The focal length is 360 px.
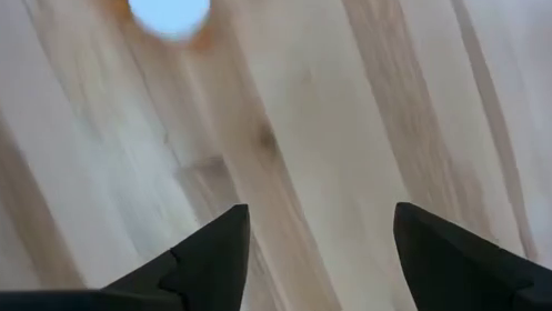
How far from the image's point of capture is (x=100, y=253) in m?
0.276

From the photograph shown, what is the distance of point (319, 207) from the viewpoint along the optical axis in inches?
11.57

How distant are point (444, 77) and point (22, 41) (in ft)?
1.064

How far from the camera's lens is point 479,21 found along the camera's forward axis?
29.8cm

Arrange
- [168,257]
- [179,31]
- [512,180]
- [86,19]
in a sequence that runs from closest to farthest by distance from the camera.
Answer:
[168,257]
[179,31]
[86,19]
[512,180]

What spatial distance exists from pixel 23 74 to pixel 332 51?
0.746ft

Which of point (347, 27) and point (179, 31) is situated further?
point (347, 27)

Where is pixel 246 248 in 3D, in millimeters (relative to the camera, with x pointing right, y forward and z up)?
(-8, 100, -26)

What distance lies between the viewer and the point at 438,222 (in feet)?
0.287

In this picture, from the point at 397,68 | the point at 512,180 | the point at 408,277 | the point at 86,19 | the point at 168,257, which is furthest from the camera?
the point at 512,180

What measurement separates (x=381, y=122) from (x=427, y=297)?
8.81 inches

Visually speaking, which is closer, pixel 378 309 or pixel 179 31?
pixel 179 31

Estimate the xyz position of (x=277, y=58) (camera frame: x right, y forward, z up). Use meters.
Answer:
(0.001, 0.281, 0.076)

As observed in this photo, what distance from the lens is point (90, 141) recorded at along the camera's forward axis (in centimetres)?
26.9

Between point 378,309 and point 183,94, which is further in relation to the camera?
point 378,309

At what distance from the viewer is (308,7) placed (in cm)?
28.1

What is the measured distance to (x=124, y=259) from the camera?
0.279 m

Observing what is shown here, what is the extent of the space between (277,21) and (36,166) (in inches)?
8.20

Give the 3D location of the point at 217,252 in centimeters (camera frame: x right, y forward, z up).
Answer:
(-1.2, 7.4, -2.0)

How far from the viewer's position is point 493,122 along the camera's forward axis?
12.08 inches

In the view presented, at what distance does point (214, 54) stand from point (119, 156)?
0.343ft

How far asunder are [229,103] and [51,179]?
14.2 centimetres

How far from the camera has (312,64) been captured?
28.5 cm
